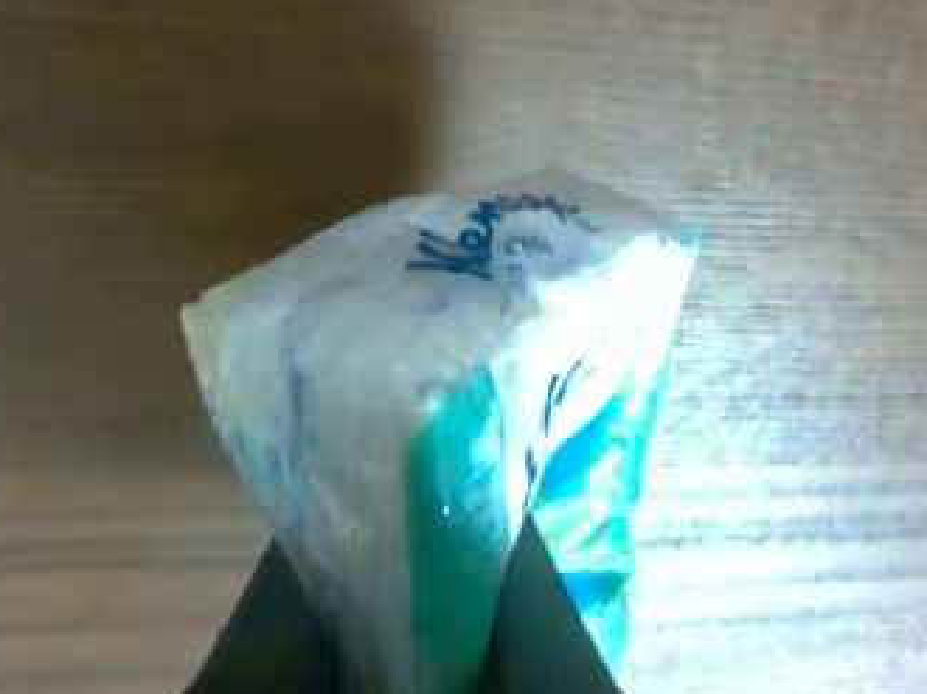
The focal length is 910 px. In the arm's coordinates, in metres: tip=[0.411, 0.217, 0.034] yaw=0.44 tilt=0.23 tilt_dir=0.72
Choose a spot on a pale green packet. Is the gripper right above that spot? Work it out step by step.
Pale green packet: pixel (431, 355)
Where the gripper would land: (346, 381)
Error right in the image: about -0.001 m
Error up in the image: about 0.034 m
Image right, in the arm's axes = (cos(yaw), sin(yaw)) = (cos(0.44), sin(0.44)) = (0.905, 0.426)
Image up, in the arm's axes = (-sin(yaw), cos(yaw)) = (-0.426, 0.905)
Move = error right * image right + error up * image up = -0.001 * (0.905, 0.426) + 0.034 * (-0.426, 0.905) = (-0.015, 0.030) m
Goal = tip + move = (0.411, 0.217) + (-0.015, 0.030) = (0.396, 0.247) m
Distance to move = sqrt((-0.015)^2 + 0.030^2) = 0.034 m
Lined up (within 0.02 m)? 0.034 >= 0.02, so no
